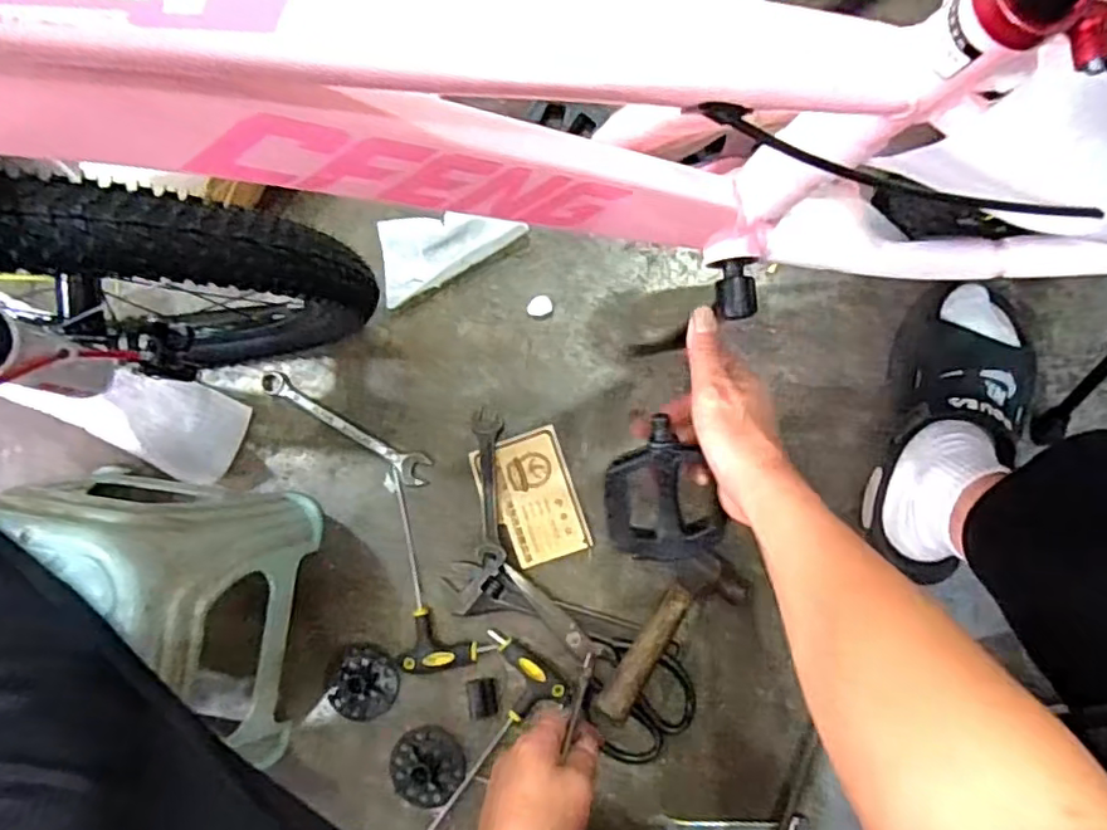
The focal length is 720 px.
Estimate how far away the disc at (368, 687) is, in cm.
72.6
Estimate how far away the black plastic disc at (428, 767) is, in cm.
71.4
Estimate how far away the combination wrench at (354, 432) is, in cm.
76.0
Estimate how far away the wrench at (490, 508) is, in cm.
72.4
